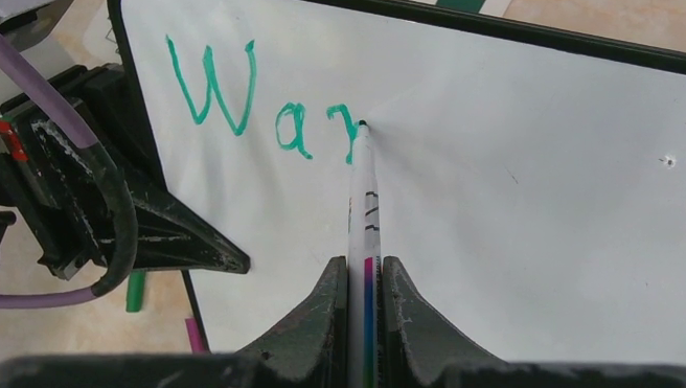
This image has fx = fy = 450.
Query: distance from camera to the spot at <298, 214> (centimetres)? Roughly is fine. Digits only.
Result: 23
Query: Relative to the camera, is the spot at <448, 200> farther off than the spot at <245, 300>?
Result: no
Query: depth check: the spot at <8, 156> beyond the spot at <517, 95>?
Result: yes
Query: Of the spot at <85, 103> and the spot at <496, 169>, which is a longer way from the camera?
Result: spot at <85, 103>
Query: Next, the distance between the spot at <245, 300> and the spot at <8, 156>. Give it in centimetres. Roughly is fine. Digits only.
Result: 14
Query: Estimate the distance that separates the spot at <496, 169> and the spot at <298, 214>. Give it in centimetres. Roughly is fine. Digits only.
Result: 10
